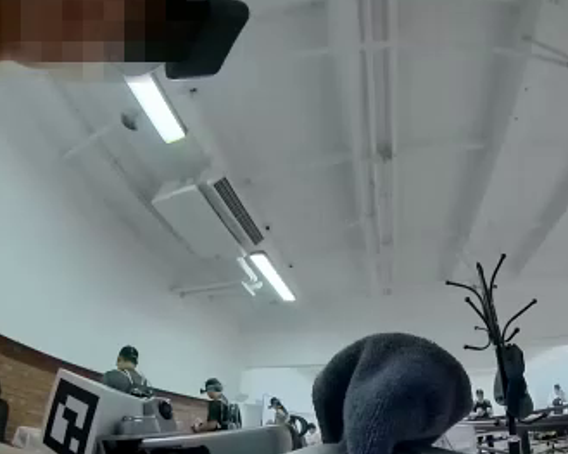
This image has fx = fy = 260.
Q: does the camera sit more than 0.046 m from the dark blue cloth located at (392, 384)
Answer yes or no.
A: yes
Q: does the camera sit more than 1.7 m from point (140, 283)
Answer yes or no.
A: yes
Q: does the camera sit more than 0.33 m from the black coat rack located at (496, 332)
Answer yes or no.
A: yes
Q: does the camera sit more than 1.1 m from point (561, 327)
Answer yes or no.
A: yes
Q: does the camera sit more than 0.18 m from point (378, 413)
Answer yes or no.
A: no
